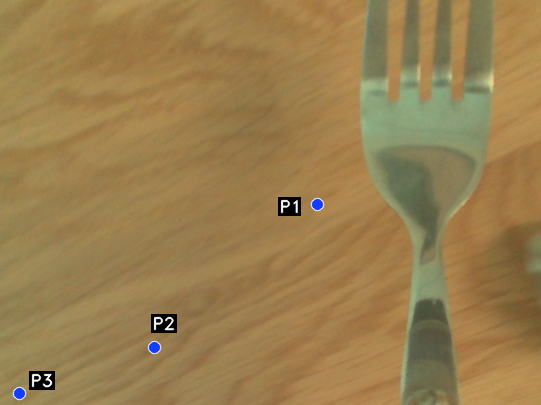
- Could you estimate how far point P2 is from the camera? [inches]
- Estimated at 7.8 in.
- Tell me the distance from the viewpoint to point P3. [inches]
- 8.0 in, roughly.
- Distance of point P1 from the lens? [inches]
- The depth is 7.7 in.
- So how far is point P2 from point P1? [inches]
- Approximately 2.4 in.
